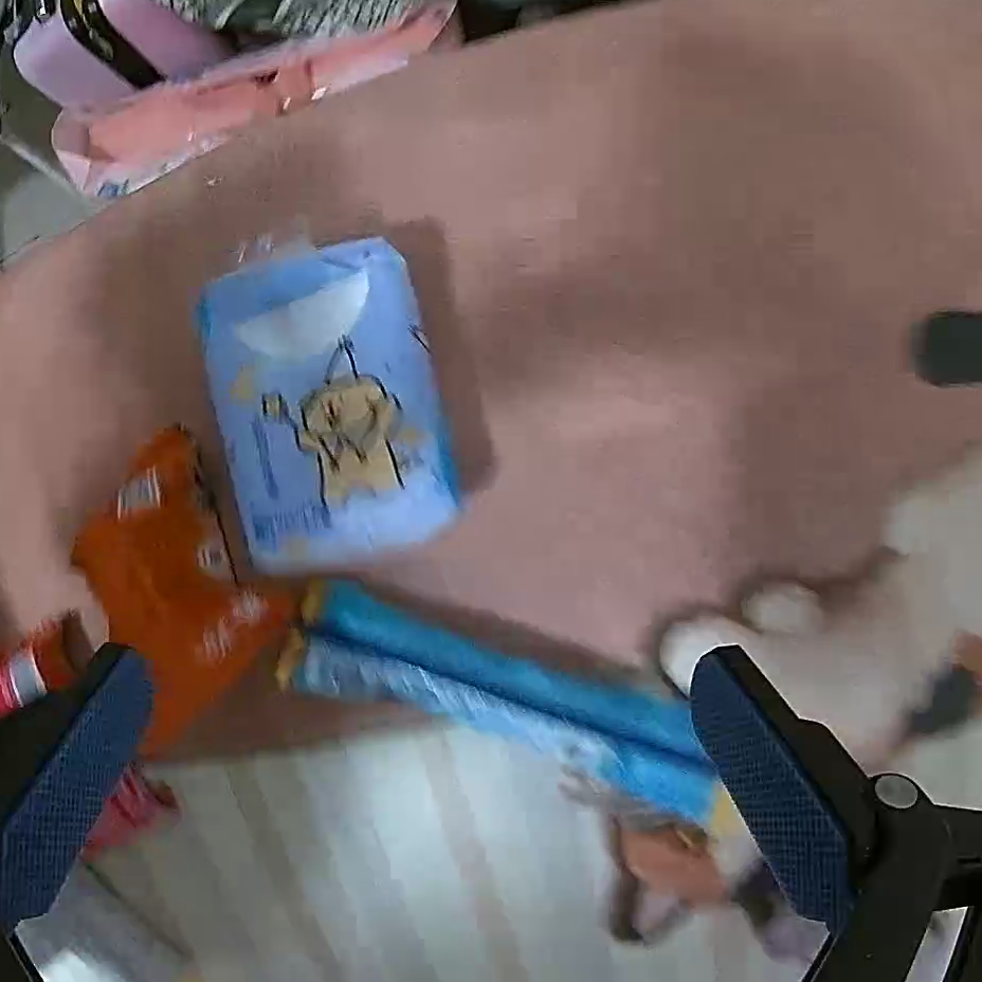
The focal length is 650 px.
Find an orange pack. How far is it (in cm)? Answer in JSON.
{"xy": [180, 560], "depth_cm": 22.1}
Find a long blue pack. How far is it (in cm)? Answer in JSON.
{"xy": [510, 686], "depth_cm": 21.4}
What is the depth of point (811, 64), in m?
0.194
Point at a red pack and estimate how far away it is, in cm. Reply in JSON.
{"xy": [22, 677], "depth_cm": 24.0}
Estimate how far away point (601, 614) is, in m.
0.214
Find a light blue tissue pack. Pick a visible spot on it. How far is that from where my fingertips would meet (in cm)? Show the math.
Where the fingertips would meet: at (426, 641), depth ≈ 12.9 cm
Light blue tissue pack: at (335, 402), depth ≈ 20.2 cm
Forward = object depth - fingertip depth = 20.2 - 12.9 = 7.3 cm
Right of the fingertips ≈ -2.8 cm
Down from the fingertips ≈ -5.5 cm
Total distance = sqrt(forward^2 + right^2 + down^2) = sqrt(7.3^2 + (-2.8)^2 + (-5.5)^2) = 9.6 cm
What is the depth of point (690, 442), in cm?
20.8
